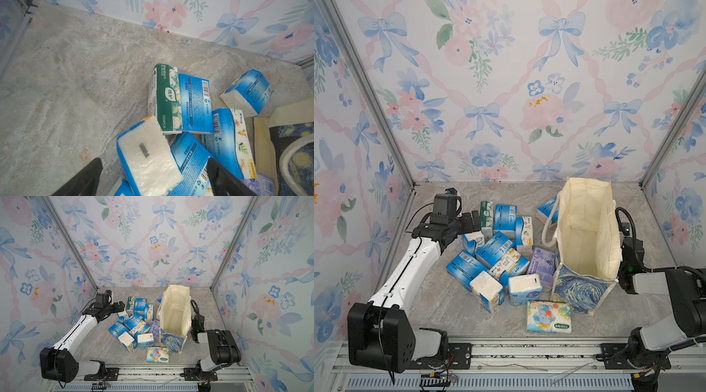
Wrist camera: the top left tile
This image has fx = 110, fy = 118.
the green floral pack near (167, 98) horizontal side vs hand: Right
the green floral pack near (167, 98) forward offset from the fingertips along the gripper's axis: 13.6 cm
